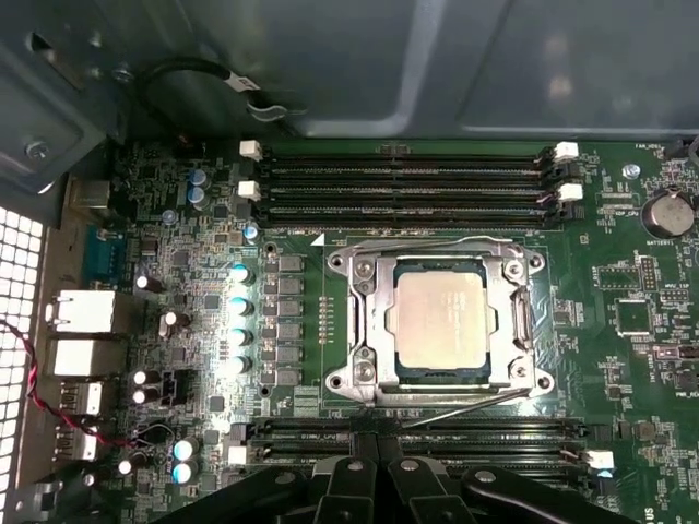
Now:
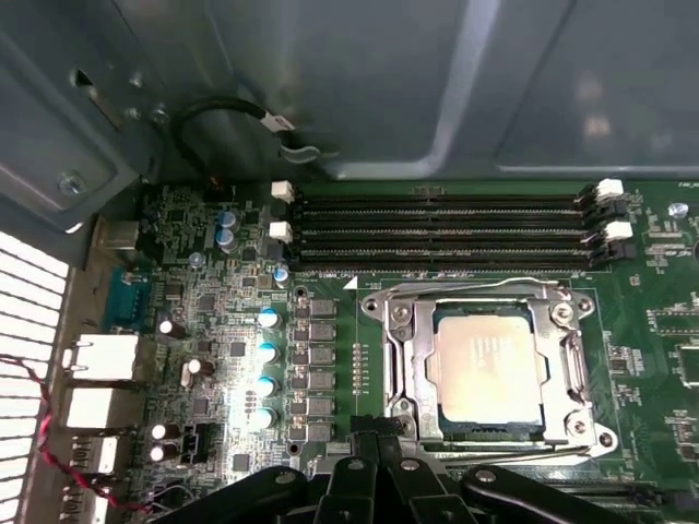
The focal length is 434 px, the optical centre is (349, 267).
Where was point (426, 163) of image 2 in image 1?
[392, 121]
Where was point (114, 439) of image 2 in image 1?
[99, 384]
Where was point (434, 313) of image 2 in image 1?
[394, 269]
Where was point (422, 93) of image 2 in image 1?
[383, 56]
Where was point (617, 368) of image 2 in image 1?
[560, 319]
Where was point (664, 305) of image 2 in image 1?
[608, 262]
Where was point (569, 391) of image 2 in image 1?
[515, 340]
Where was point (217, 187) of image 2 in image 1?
[187, 145]
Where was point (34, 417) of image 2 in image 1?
[22, 367]
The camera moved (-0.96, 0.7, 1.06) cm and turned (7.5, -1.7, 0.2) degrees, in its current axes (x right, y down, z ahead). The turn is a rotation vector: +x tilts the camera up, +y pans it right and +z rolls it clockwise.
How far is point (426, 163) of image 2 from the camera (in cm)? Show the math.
Match in image 1: (392, 121)
Lens distortion: small
With the camera's turn undone = (392, 121) rotated by (-7.5, 1.7, -0.2) degrees = (403, 181)
Shift in x = 403 - 426 = -23 px
Pixels from centre = 403 - 349 = 54 px
Depth = (focal length * move right - pixels from centre * move ahead) / shift = (434 * (-0.96) - 54 * 1.06) / (-23) = (-416.64 - 57.24) / (-23) = -473.88 / (-23) = 20.6 cm
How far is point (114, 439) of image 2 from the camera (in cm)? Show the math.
Match in image 1: (99, 384)
Lens distortion: small
With the camera's turn undone = (99, 384) rotated by (-7.5, 1.7, -0.2) degrees = (106, 446)
Shift in x = 106 - 114 = -8 px, too small to triangulate
Depth by eye: about 16.5 cm
